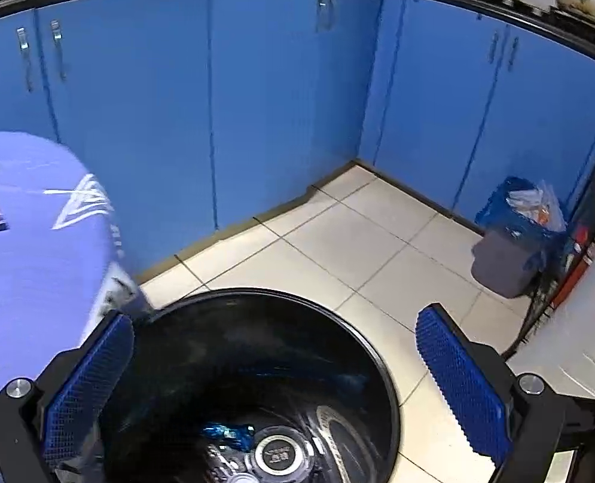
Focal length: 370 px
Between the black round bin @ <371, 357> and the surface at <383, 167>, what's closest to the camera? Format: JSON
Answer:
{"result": "black round bin @ <371, 357>"}
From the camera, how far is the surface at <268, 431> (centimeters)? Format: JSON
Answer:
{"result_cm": 42.8}
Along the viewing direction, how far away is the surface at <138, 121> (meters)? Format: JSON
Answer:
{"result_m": 0.676}
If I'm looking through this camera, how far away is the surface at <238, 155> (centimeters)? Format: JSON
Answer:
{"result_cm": 95.5}
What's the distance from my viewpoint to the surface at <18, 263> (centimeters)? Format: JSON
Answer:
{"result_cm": 20.9}
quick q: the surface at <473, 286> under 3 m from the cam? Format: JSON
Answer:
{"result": true}
